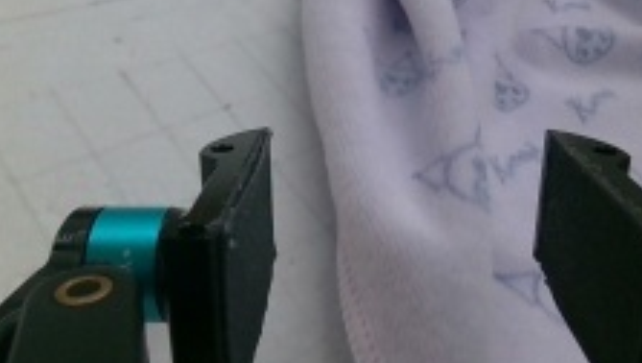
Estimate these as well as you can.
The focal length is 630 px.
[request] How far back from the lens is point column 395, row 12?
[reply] 204 mm.
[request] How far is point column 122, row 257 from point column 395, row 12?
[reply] 151 mm.
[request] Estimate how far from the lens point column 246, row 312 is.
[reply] 81 mm.
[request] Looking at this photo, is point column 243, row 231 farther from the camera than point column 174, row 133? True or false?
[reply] False.
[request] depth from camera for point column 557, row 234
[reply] 94 mm.
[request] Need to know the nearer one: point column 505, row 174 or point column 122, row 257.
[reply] Point column 122, row 257.
